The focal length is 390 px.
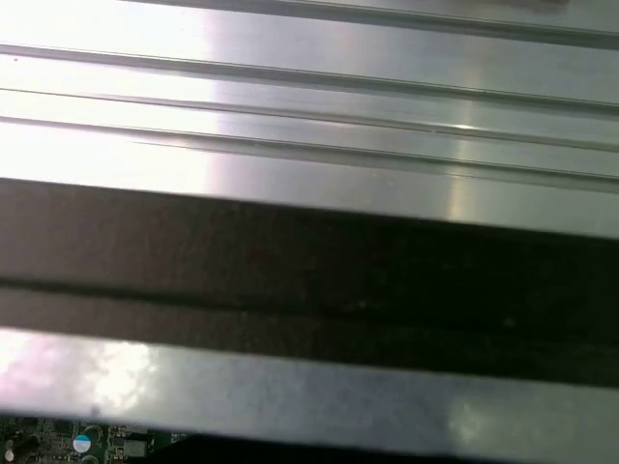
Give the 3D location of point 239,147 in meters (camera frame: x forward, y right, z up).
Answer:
(0.209, -0.038, 0.049)

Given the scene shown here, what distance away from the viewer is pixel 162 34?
7.90 inches

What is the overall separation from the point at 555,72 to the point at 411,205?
0.346ft

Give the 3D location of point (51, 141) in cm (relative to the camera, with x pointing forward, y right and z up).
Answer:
(20.6, -13.9, 5.2)

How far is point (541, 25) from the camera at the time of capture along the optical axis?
0.668 feet

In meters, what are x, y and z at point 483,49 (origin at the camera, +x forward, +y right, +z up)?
(0.204, 0.094, 0.101)

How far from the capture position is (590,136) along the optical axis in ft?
0.68

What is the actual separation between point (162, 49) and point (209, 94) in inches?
1.30

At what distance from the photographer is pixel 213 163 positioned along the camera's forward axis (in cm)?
20.9

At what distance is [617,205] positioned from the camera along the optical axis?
208mm

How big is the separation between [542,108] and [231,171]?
173 mm

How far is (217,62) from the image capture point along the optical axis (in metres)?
0.20

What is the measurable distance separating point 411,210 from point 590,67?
0.405ft

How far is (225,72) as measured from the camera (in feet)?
0.66

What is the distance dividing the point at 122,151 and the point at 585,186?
254 mm

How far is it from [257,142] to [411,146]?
0.275 feet

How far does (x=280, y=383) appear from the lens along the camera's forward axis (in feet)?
0.10

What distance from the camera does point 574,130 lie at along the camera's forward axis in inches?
8.18
